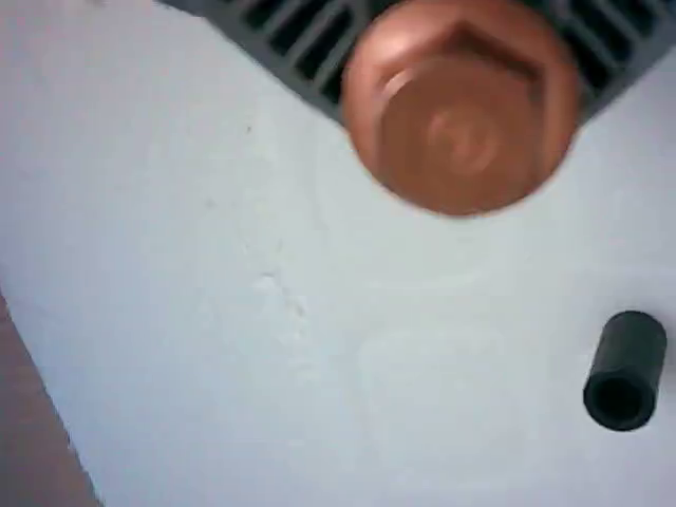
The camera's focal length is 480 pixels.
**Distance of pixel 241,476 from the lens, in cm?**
21.6

